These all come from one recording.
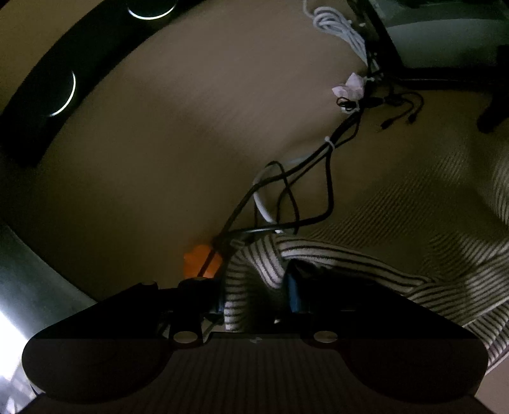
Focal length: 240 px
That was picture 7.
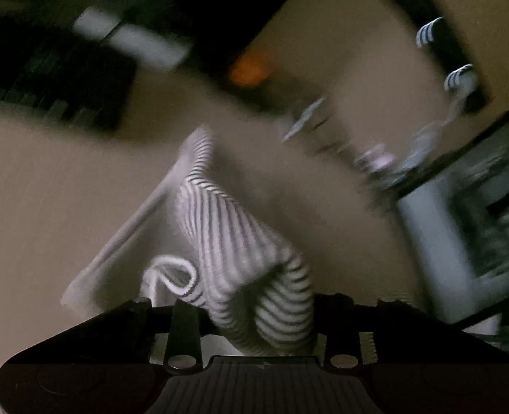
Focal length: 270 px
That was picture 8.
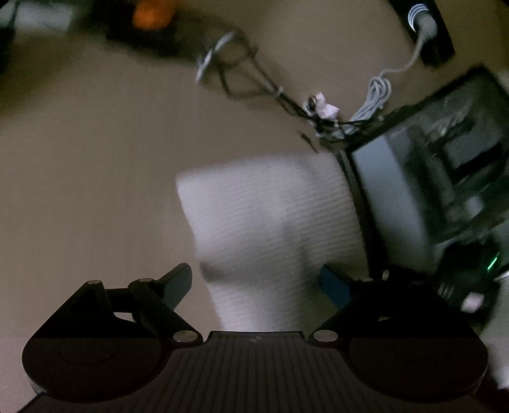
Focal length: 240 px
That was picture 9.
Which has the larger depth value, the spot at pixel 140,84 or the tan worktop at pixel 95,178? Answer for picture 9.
the spot at pixel 140,84

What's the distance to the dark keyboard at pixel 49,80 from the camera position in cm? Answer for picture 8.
17.5 cm

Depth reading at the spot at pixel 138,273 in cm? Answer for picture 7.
28.2 cm

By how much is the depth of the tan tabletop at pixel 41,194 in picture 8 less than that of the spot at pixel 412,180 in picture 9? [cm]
24.2 cm

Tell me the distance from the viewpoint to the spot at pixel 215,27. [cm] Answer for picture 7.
23.9 cm

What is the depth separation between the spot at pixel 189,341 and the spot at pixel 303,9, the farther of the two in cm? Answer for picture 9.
20.0 cm

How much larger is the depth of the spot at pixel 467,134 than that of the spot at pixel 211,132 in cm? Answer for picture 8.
19.4 cm

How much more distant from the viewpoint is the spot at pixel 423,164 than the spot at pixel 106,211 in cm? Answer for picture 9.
23.6 cm

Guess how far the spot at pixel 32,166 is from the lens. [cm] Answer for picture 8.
16.6 cm

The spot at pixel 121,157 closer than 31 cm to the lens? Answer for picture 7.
yes

